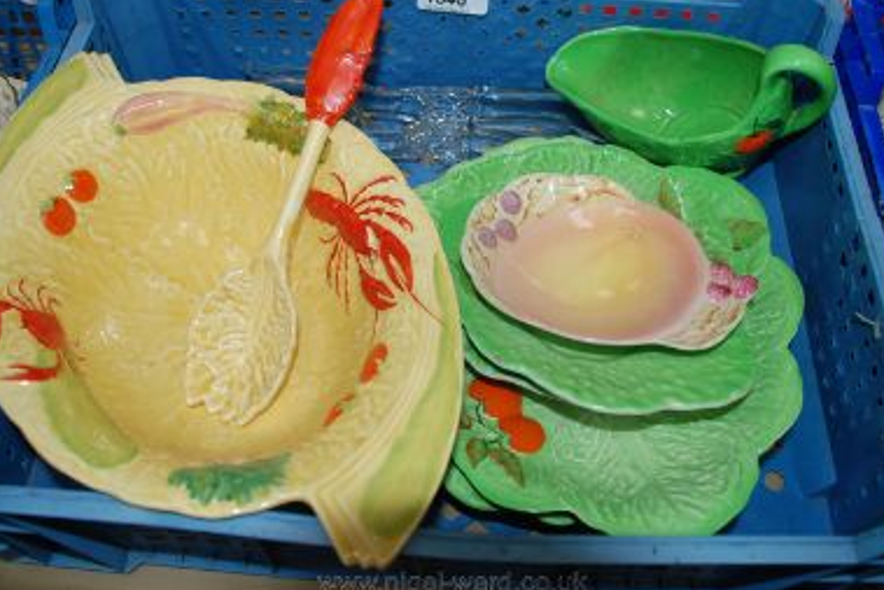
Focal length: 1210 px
The ceramic dish stack seen at <621, 395> has a width of 22 cm.
The direct distance between the red lobster handle seen at <344, 57> and the ceramic dish stack seen at <621, 395> works out to 23 cm.
The ceramic dish stack seen at <621, 395> lies at roughly 61 cm from the camera.
Measured end to end, the small ceramic bowl seen at <598, 264> is approximately 16 cm.
